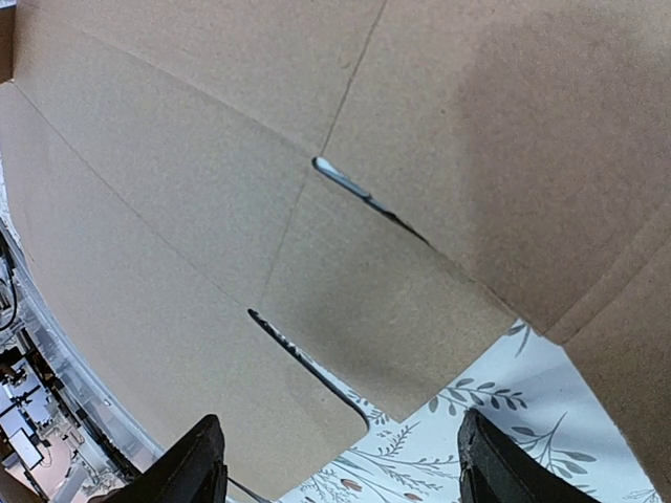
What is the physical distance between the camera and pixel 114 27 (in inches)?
3.72

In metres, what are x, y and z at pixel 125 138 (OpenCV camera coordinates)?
(-0.079, -0.041, 0.113)

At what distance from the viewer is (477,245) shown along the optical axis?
68 millimetres

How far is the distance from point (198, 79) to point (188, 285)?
0.246 feet

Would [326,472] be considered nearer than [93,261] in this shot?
Yes

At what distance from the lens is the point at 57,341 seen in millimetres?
396

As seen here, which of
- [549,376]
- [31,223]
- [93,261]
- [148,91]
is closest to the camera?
[549,376]

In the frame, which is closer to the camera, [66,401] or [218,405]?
[218,405]

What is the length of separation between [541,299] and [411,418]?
6.1 centimetres

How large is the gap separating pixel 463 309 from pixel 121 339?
0.213m

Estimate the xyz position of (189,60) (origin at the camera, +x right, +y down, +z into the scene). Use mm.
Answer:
(-41, -53, 85)

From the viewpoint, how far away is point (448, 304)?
7.7 cm

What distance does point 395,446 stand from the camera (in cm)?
11.4

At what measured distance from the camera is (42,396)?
7.978 feet

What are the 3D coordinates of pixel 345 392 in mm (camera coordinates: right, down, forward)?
(3, 47, 111)

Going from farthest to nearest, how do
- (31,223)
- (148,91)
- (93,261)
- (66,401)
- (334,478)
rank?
(66,401) → (31,223) → (93,261) → (334,478) → (148,91)

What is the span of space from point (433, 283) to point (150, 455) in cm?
49.4

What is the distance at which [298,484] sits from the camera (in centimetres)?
17.2

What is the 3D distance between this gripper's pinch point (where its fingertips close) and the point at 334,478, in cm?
7.9

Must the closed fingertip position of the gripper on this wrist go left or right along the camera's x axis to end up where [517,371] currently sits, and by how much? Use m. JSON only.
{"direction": "right", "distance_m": 0.044}

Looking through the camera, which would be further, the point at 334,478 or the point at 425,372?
the point at 334,478

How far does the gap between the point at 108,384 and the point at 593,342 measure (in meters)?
0.380

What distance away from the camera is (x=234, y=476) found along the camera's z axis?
0.222 m

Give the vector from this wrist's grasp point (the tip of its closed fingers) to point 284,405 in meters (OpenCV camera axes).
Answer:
(-0.022, 0.009, 0.038)

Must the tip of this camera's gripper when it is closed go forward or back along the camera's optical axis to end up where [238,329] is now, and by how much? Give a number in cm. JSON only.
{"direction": "forward", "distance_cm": 2.8}

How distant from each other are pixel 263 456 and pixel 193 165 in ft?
0.512

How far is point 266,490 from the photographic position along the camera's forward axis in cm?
20.4
